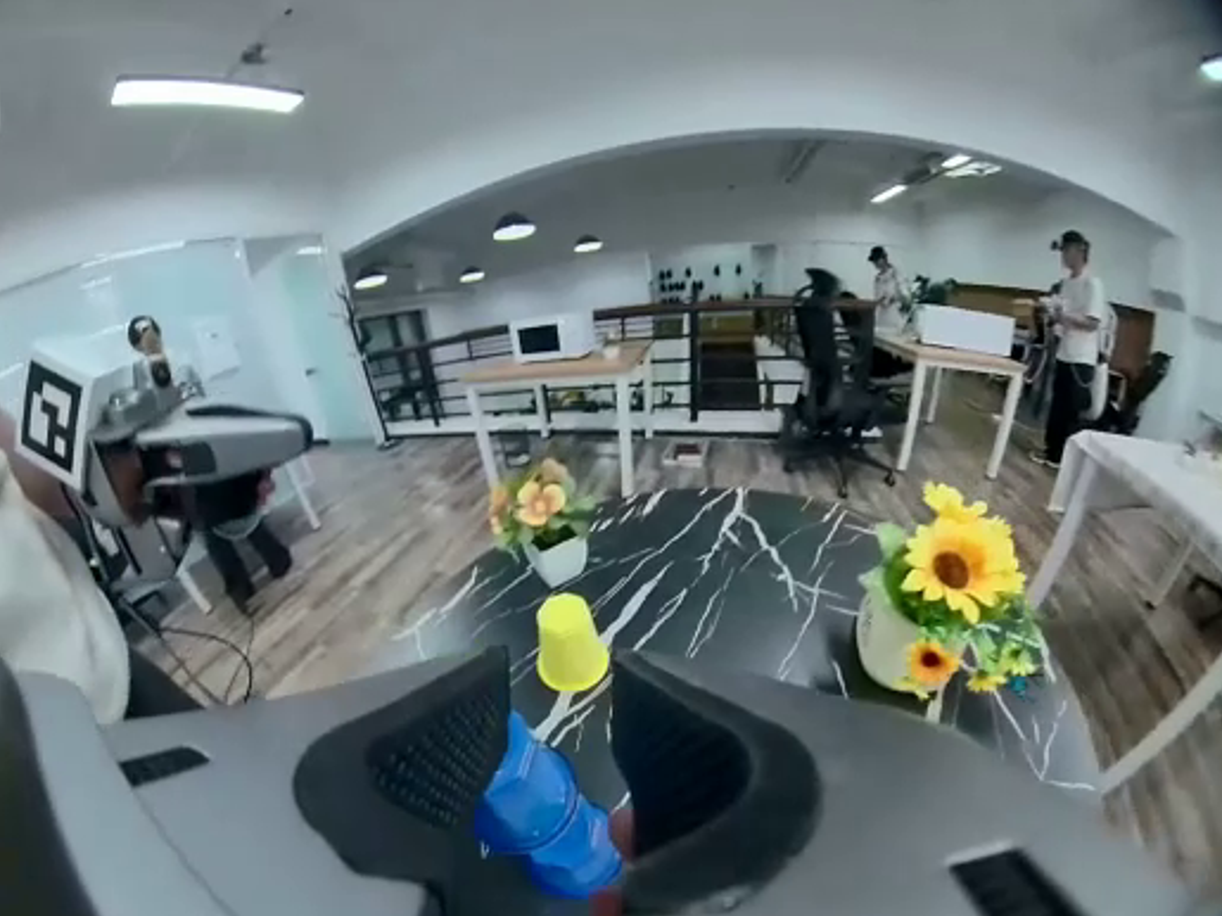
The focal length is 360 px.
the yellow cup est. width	2.3 inches.
